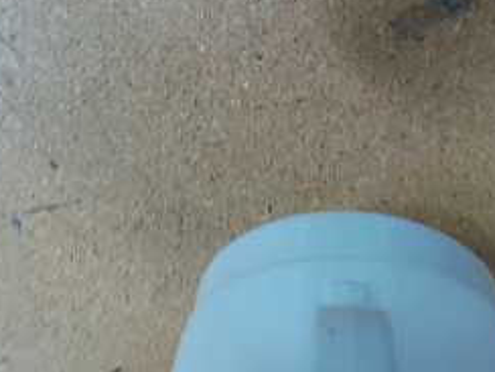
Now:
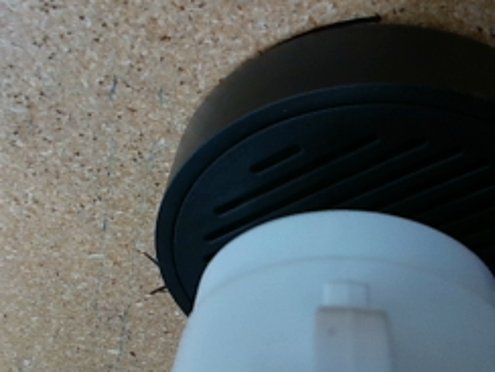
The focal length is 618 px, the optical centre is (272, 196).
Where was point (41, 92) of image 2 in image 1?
[173, 269]
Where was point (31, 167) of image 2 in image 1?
[163, 307]
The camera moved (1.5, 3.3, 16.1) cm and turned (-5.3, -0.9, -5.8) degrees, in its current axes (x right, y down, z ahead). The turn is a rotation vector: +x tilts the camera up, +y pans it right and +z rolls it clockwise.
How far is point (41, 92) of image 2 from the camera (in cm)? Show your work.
In image 1: (173, 269)
Lens distortion: small
With the camera's turn undone = (173, 269) rotated by (5.3, 0.9, 5.8) degrees = (180, 202)
Disparity in x = 180 - 41 = 139 px
Pixels from centre = 180 - 272 = -92 px
Depth = (focal length * move right - pixels from centre * move ahead) / disparity = (618 * 1.5 - (-92) * 16.1) / 139 = (927 - (-1481.2)) / 139 = 2408.2 / 139 = 17.3 cm
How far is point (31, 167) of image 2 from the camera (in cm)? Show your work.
In image 1: (163, 307)
Lens distortion: small
With the camera's turn undone = (163, 307) rotated by (5.3, 0.9, 5.8) degrees = (167, 238)
Disparity in x = 167 - 31 = 136 px
Pixels from centre = 167 - 272 = -105 px
Depth = (focal length * move right - pixels from centre * move ahead) / disparity = (618 * 1.5 - (-105) * 16.1) / 136 = (927 - (-1690.5)) / 136 = 2617.5 / 136 = 19.2 cm
